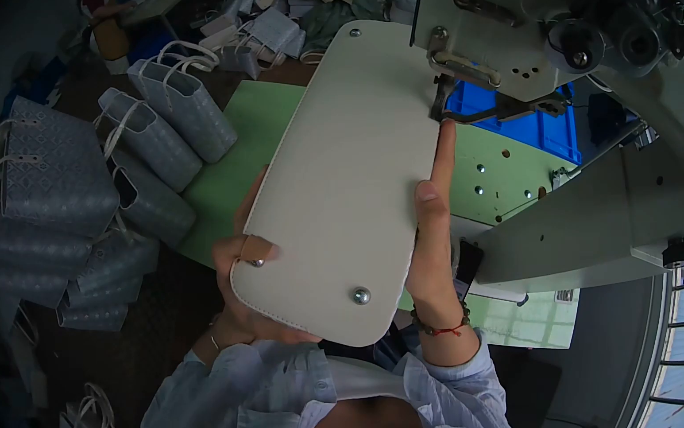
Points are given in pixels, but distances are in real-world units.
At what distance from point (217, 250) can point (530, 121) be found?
95.3 centimetres

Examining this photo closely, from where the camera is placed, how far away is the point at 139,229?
551 millimetres

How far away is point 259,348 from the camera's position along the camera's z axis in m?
0.305

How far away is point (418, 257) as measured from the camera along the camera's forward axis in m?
0.181

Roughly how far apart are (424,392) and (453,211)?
19.57 inches

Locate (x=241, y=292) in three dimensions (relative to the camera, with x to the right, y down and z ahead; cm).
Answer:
(-7.4, 5.7, 18.5)

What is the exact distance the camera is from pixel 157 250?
61.4cm

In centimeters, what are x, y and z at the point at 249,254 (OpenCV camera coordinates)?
(-6.4, 2.8, 18.1)

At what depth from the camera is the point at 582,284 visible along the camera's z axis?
0.535 meters

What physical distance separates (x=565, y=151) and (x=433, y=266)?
34.92 inches

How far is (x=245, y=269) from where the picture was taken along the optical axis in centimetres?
18.9

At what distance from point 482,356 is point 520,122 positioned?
759 mm

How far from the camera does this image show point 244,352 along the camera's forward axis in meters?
0.281

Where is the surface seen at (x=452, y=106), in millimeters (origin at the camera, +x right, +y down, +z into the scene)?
(97, -95, 215)

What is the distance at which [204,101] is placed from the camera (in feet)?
1.697

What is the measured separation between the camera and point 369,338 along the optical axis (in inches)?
6.52

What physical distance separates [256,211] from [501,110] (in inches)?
7.80
